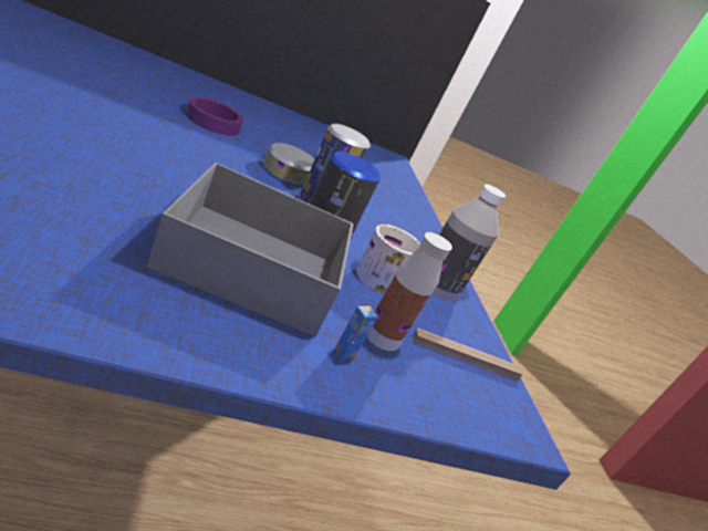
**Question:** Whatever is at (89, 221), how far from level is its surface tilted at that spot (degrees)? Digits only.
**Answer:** 0

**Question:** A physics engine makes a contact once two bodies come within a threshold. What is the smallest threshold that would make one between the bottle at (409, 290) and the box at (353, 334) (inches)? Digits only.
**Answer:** 1.5

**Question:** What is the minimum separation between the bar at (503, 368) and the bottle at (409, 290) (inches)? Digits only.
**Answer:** 0.8

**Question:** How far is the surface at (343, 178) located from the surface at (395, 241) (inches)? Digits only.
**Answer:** 4.3

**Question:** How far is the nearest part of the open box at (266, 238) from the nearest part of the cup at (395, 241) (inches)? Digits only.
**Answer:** 1.2

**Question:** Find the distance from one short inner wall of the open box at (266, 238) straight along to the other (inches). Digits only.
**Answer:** 6.9

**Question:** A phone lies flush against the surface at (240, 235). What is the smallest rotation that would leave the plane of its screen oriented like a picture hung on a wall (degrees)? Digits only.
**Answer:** 90

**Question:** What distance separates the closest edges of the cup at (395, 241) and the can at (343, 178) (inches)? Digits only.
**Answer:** 1.6

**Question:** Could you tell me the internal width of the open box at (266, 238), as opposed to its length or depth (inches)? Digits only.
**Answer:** 6.2

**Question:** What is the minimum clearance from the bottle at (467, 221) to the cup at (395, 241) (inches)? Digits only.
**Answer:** 1.5

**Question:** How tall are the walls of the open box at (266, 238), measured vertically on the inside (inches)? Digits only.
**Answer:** 2.4

